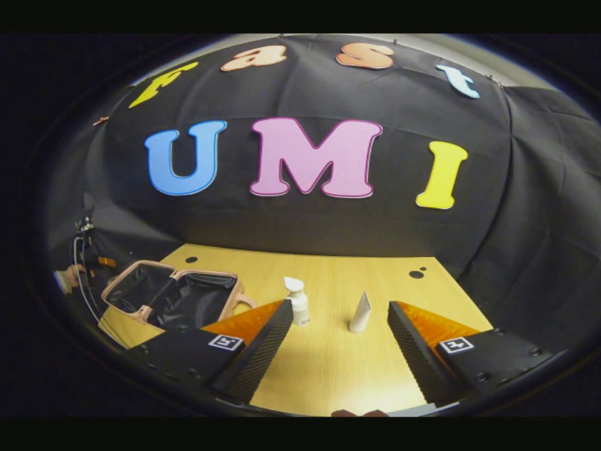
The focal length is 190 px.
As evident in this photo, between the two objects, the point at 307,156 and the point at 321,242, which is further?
the point at 321,242

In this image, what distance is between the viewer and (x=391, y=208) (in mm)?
571

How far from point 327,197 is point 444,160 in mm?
426

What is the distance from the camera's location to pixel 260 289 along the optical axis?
54.3 centimetres

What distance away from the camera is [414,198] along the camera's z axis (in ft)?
1.769

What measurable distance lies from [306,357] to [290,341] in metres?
0.061

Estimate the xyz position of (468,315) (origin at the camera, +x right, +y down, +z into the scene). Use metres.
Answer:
(0.490, 0.304, 0.323)

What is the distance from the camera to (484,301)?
0.493m

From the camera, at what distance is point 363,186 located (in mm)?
544

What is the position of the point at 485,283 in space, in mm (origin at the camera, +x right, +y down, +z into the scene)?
(883, 306, 525)

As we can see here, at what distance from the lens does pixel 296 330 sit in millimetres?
386

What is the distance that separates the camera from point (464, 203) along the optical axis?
0.506 metres

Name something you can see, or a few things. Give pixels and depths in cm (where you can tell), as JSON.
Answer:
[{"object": "wooden table", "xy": [338, 369], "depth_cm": 26.5}, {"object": "white pump bottle", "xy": [297, 302], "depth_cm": 33.1}, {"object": "white tube", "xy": [361, 313], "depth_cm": 32.7}, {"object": "small pink suitcase", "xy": [170, 293]}]

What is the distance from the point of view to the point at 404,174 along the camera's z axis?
503 mm

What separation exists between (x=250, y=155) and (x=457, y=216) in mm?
782

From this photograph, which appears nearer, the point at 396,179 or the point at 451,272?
the point at 396,179

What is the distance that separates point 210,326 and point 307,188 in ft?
1.712
